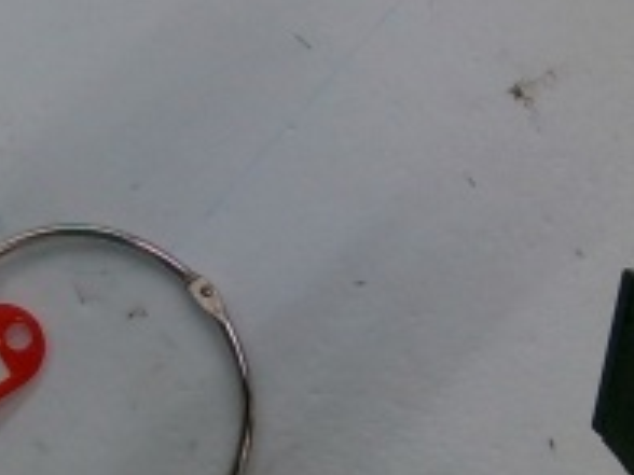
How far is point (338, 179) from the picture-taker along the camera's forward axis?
18.4cm

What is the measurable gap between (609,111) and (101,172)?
131 millimetres

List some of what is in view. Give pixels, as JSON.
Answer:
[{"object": "metal key ring", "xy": [105, 402]}]

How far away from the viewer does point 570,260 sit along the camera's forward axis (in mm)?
187

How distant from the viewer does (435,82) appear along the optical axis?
0.628 feet

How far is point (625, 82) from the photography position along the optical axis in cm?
19.7

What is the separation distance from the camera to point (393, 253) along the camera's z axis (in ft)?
0.60

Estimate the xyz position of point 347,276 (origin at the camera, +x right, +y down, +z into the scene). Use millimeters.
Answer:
(7, 10, 180)

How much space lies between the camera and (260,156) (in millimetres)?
183

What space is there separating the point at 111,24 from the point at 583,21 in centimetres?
12.4

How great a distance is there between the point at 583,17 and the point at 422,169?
59 millimetres

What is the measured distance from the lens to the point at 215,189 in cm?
18.0

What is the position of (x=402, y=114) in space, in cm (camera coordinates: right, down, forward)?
(2.1, -3.2, 18.9)

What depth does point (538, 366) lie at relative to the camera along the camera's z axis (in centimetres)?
18.1

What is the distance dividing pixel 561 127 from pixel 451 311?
56mm
